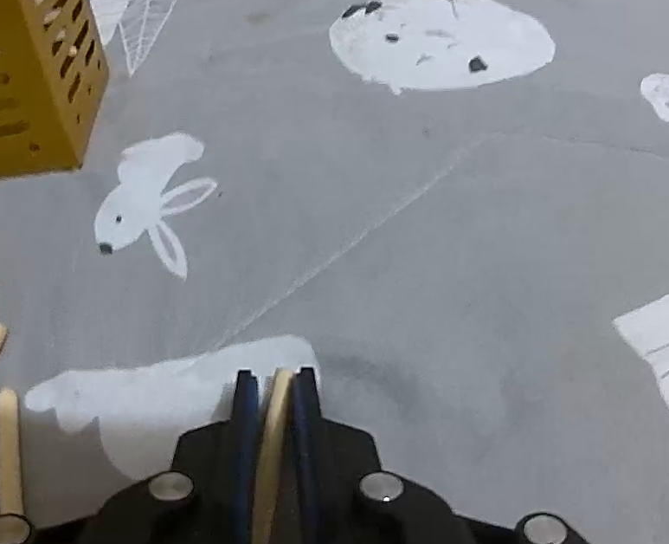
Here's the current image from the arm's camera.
depth margin point (332, 296) over point (243, 424)	4.9 cm
distance from camera to point (80, 83)	18.3 cm
point (317, 237) depth from viewpoint	16.0 cm
point (86, 49) / point (317, 237) distance	13.1 cm
